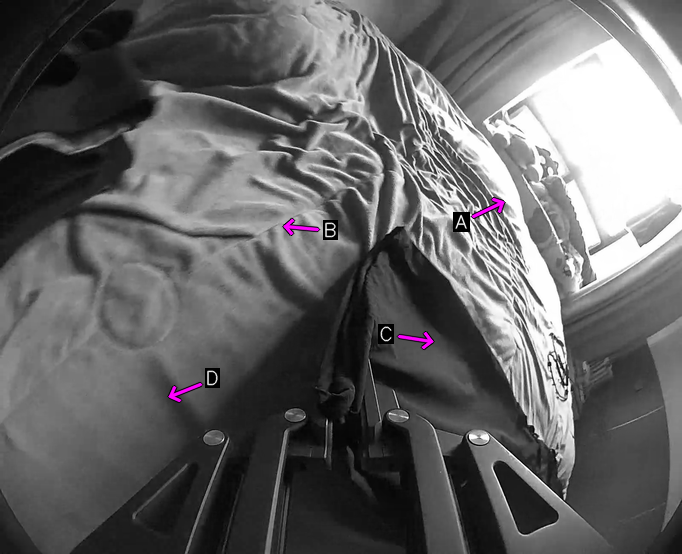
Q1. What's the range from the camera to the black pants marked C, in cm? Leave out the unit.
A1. 19.4

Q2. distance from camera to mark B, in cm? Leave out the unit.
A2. 21.1

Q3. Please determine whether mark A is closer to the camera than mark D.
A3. No.

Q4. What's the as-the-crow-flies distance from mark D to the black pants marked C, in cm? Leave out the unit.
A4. 18.2

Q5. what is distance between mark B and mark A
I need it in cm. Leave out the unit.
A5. 74.6

